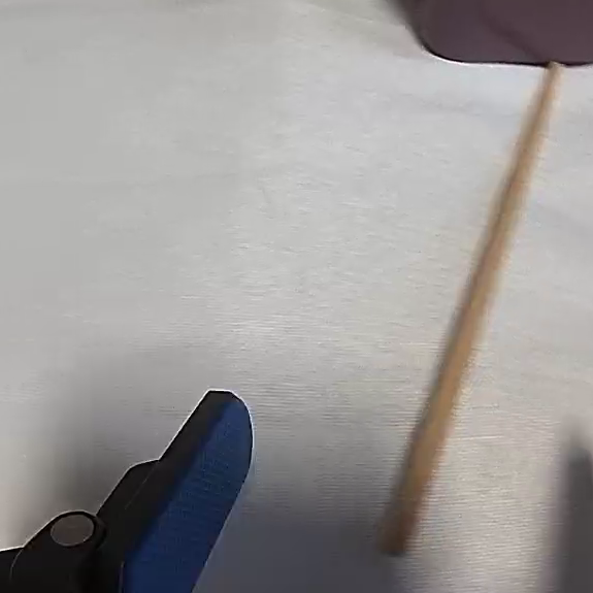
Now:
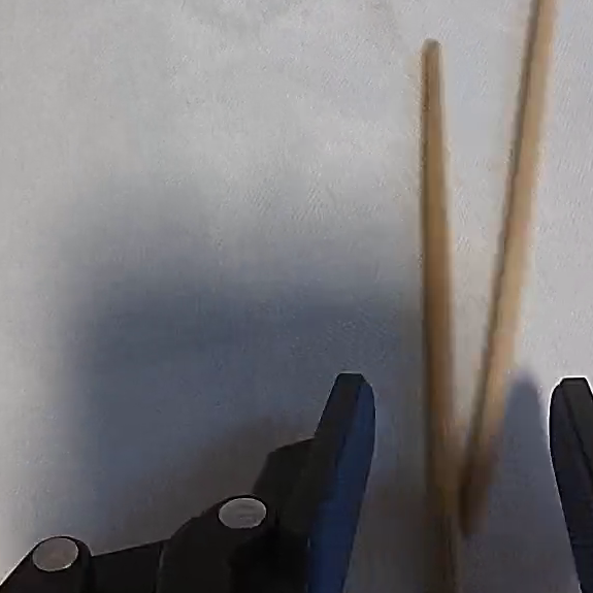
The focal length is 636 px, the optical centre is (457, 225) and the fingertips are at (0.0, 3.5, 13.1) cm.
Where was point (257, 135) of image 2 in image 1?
[537, 264]
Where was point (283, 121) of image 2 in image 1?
[559, 258]
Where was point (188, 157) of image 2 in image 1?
[472, 265]
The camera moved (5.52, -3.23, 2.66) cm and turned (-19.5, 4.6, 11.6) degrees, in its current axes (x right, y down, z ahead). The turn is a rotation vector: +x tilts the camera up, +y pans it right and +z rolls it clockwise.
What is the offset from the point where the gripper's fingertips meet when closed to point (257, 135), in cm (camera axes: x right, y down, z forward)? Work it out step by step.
In image 1: (537, 264)
Lens distortion: small
Corrected for the turn = (537, 264) rotated by (19.5, -4.6, -11.6) degrees = (471, 32)
Shift in x = 471 - 257 = 214 px
Pixels from centre = 471 - 457 = 14 px
Depth = (focal length · move right - pixels from centre · move ahead) / shift = (636 · 5.52 - 14 · 2.66) / 214 = (3510.72 - 37.24) / 214 = 3473.48 / 214 = 16.2 cm
Right of the camera ≈ -5.3 cm
Down from the camera ≈ -2.4 cm
Offset = (right, down, depth) - fingertips = (-5.3, -2.4, 16.2) - (0.0, 3.5, 13.1) = (-5.3, -5.9, 3.1) cm
If I closed now, would that point be between the fingertips? no
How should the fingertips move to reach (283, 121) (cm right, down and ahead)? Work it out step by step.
In image 1: (559, 258)
Lens distortion: small
Corrected for the turn = (559, 258) rotated by (19.5, -4.6, -11.6) degrees = (493, 21)
Shift in x = 493 - 283 = 210 px
Pixels from centre = 493 - 457 = 36 px
Depth = (focal length · move right - pixels from centre · move ahead) / shift = (636 · 5.52 - 36 · 2.66) / 210 = (3510.72 - 95.76) / 210 = 3414.96 / 210 = 16.3 cm
Right of the camera ≈ -4.6 cm
Down from the camera ≈ -2.8 cm
Offset = (right, down, depth) - fingertips = (-4.6, -2.8, 16.3) - (0.0, 3.5, 13.1) = (-4.6, -6.3, 3.2) cm
If I closed now, would that point be between the fingertips? no
